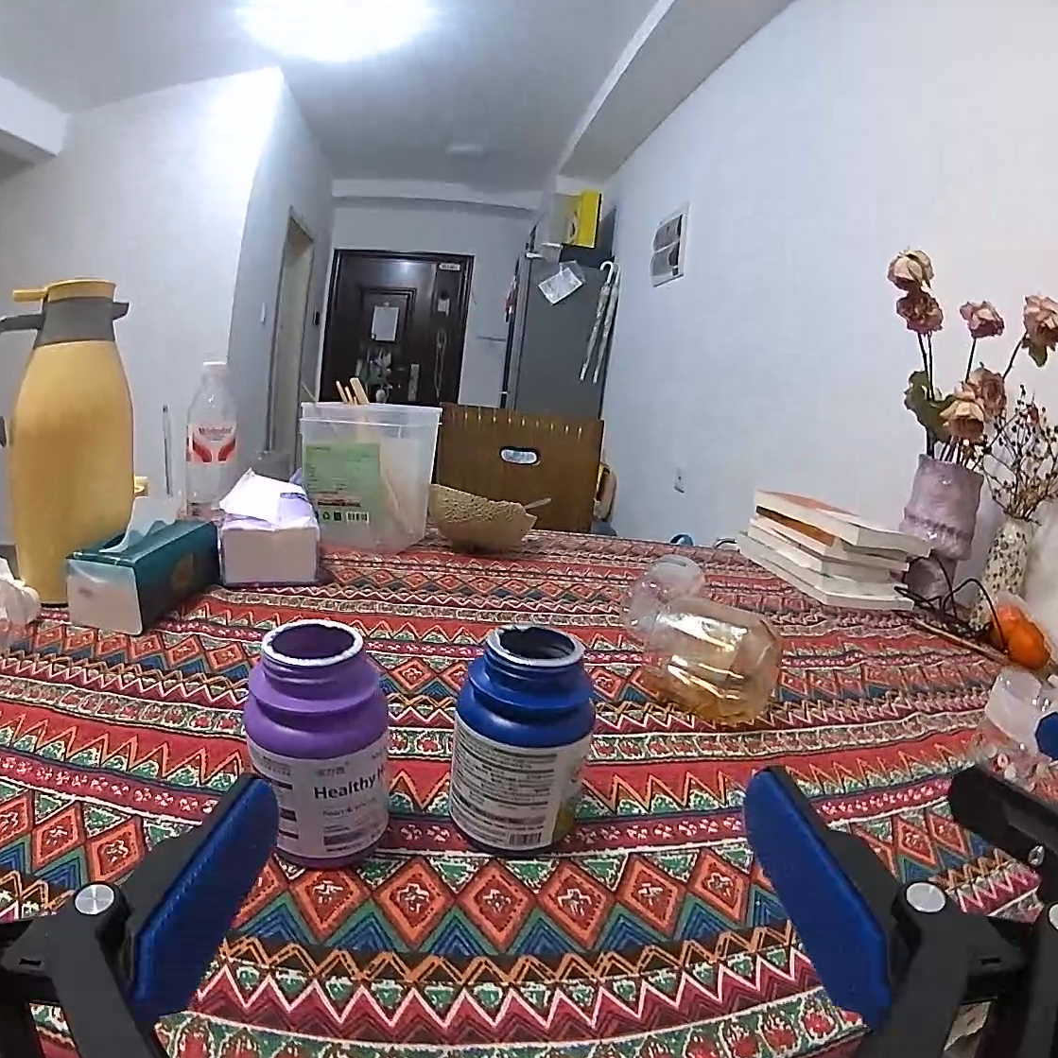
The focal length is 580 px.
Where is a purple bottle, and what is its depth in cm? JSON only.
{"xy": [316, 709], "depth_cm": 20.7}
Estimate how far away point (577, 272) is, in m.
2.865
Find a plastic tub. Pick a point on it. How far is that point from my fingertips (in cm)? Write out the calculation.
Where the fingertips would meet: at (507, 764), depth ≈ 13.1 cm
Plastic tub: at (369, 457), depth ≈ 64.3 cm
Ahead = object depth - fingertip depth = 64.3 - 13.1 = 51.2 cm
Right of the fingertips ≈ -16.0 cm
Down from the fingertips ≈ -21.5 cm
Straight-line distance = √(ahead² + right² + down²) = √(51.2² + (-16.0)² + (-21.5)²) = 57.8 cm
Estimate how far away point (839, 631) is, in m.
0.600
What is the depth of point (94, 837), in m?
0.212
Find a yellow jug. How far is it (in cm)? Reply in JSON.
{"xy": [69, 436], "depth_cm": 39.4}
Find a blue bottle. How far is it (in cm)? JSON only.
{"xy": [521, 752], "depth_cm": 23.3}
